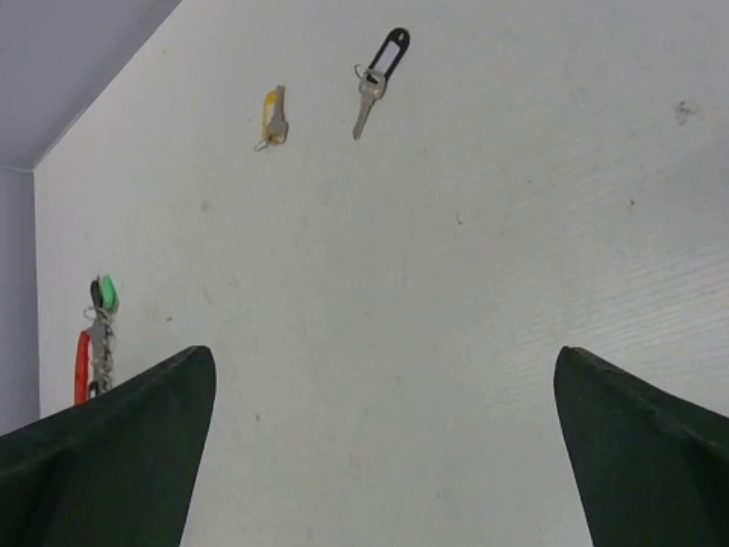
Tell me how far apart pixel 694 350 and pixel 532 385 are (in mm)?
90

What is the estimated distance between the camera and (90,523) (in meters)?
0.088

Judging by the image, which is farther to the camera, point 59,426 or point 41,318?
point 41,318

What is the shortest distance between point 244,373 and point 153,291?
19.8 cm

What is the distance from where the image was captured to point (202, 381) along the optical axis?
141mm

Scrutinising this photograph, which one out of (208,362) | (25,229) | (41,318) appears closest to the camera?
(208,362)

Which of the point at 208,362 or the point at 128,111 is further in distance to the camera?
the point at 128,111

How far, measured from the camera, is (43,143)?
3.114 feet

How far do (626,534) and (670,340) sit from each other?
0.213 m

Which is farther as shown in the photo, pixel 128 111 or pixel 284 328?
pixel 128 111

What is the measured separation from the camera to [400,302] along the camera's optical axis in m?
0.414

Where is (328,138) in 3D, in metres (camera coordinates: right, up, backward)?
(-0.029, 0.109, -0.487)

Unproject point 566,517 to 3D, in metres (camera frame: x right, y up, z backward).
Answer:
(0.109, -0.132, -0.314)

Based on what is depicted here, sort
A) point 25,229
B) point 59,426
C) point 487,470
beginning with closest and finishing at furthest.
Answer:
point 59,426 < point 487,470 < point 25,229

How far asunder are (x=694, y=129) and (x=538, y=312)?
0.410 feet

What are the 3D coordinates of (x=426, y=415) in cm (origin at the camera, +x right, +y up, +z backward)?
(4.1, -9.3, -38.9)

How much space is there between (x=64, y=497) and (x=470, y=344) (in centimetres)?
30.8

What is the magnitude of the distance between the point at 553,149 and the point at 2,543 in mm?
329

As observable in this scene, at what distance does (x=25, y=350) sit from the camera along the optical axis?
938 mm

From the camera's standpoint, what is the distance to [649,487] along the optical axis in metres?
0.093

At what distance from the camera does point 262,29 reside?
56.9cm

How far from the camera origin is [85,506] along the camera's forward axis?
0.087 metres

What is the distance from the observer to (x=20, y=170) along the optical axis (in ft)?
3.329
